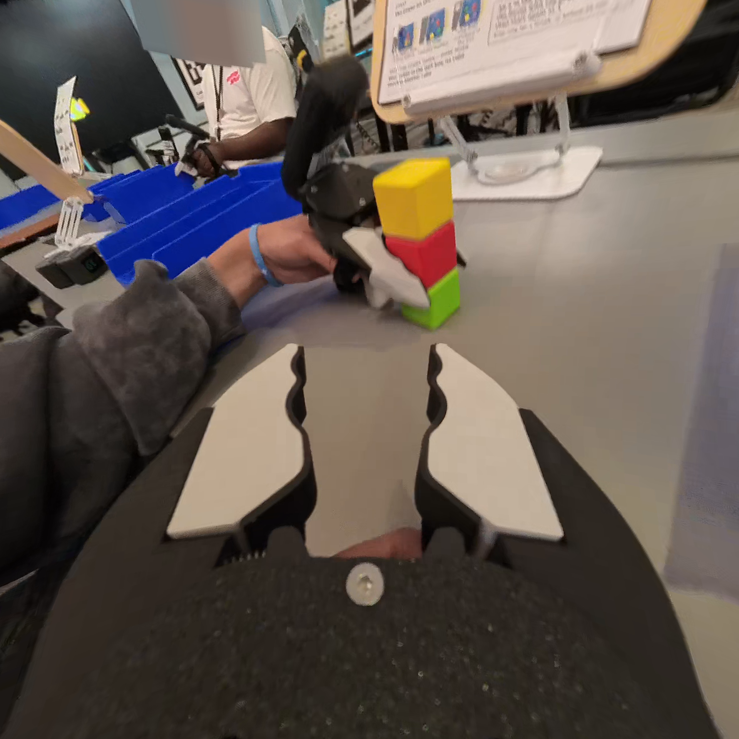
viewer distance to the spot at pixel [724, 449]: 6.5 in.
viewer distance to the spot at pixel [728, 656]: 4.7 in.
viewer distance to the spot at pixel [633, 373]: 8.2 in.
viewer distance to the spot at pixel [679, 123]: 17.8 in.
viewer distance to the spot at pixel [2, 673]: 9.5 in.
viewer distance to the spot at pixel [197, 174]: 42.1 in.
